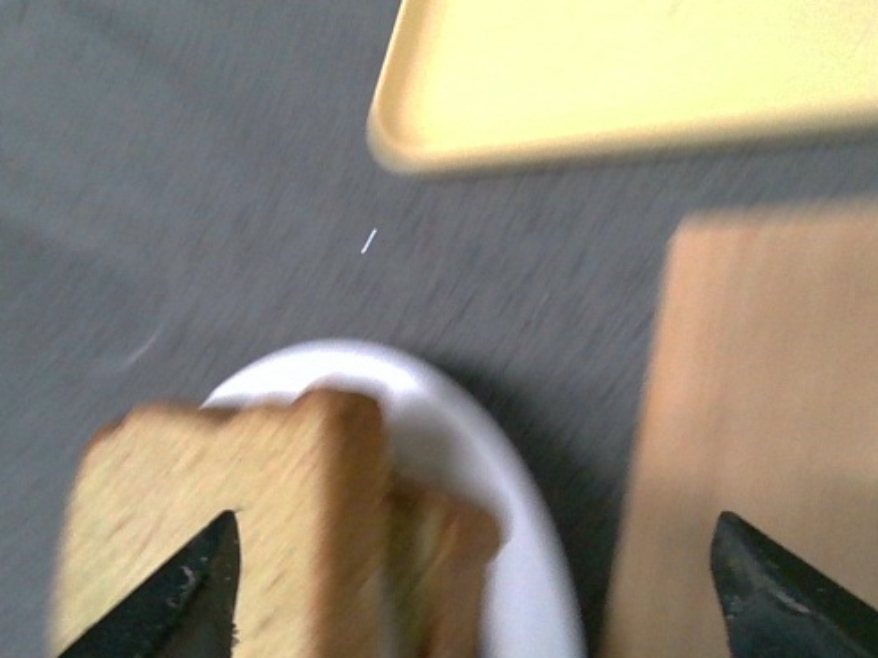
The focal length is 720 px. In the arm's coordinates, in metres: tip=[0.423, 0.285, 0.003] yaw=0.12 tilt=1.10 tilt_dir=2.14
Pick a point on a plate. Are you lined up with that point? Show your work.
Plate: pixel (535, 594)
Spot straight below the gripper: (673, 588)
Offset right in the picture: about -0.032 m
Offset up in the picture: about 0.000 m
Picture right, in the arm's axes = (cos(yaw), sin(yaw)) = (cos(0.12), sin(0.12)) = (0.993, 0.120)
Picture up, in the arm's axes = (-sin(yaw), cos(yaw)) = (-0.120, 0.993)
Move = offset right * picture right + offset up * picture up = -0.032 * (0.993, 0.120) + 0.000 * (-0.120, 0.993) = (-0.032, -0.004) m
New position = tip + move = (0.423, 0.285) + (-0.032, -0.004) = (0.391, 0.281) m
Distance to move = sqrt((-0.032)^2 + (-0.004)^2) = 0.032 m
Lined up (within 0.02 m)? 0.032 >= 0.02, so no
